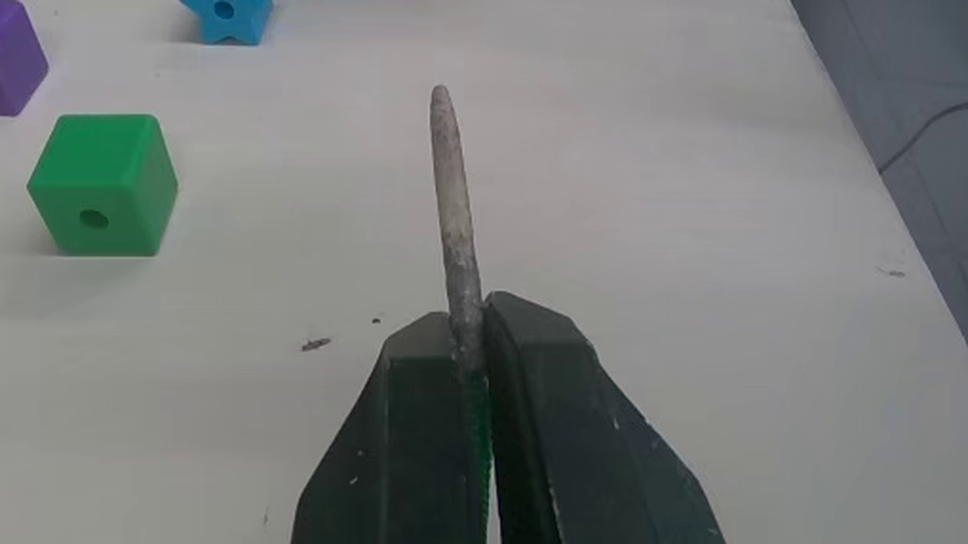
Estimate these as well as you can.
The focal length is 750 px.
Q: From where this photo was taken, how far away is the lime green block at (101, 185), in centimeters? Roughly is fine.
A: 20
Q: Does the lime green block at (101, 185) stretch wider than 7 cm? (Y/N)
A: N
